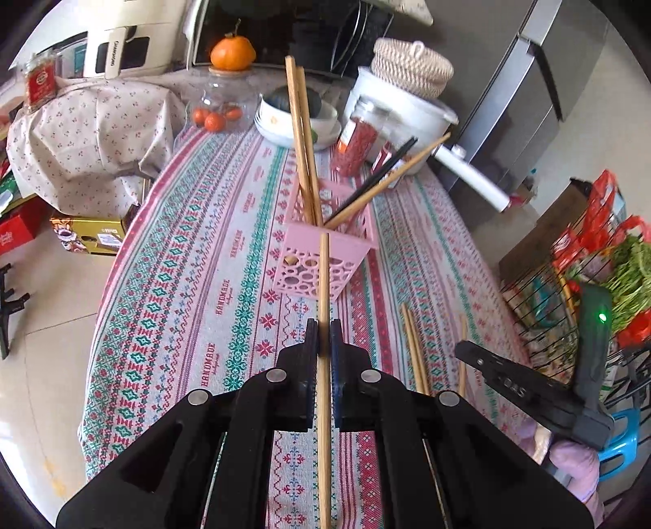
The point at (223, 120) is how far from the camera in inches? Return JSON.
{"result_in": 15.5}
Tell me whether the point at (381, 392) is closer to the camera than the point at (441, 191). Return JSON.
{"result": true}
Is the point at (486, 335) in front of the point at (262, 306), as seen from the camera? Return JSON.
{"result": false}
How far is the point at (311, 452) from where the picture was taken in inches? Return JSON.
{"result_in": 6.7}
What distance is the point at (283, 452) from the camera at in inches? Return JSON.
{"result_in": 6.4}
